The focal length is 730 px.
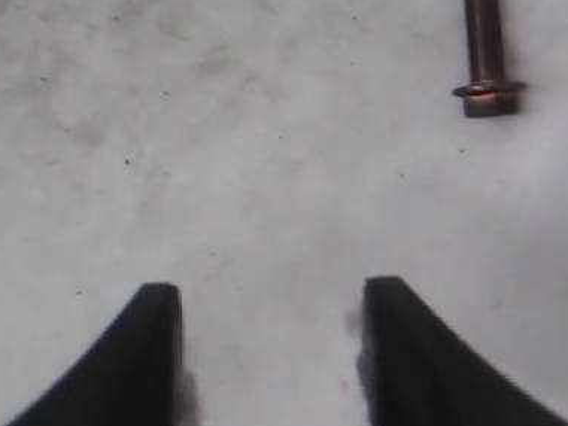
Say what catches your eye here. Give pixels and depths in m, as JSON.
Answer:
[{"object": "white bench", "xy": [15, 27], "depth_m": 0.259}]

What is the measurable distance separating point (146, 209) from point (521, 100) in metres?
0.13

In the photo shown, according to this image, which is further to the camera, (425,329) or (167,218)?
(167,218)

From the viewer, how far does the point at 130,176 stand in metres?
0.26

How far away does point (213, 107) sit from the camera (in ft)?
0.80

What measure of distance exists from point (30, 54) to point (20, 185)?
4.8 centimetres

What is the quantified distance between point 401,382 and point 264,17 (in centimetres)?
16.5

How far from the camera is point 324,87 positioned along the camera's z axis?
0.23 meters

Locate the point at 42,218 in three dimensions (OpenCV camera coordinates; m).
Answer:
(-0.088, 0.002, 0.268)

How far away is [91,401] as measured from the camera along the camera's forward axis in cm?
8.3

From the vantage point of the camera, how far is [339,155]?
23.7 centimetres

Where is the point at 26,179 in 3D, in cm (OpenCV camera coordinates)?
(-9.4, -1.2, 26.7)

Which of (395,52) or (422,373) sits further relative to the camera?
(395,52)

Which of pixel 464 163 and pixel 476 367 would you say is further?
pixel 464 163

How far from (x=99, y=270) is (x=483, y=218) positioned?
0.13 metres

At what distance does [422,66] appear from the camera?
226 mm

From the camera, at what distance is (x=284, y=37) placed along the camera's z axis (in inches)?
9.27

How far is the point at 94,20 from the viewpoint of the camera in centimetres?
25.1
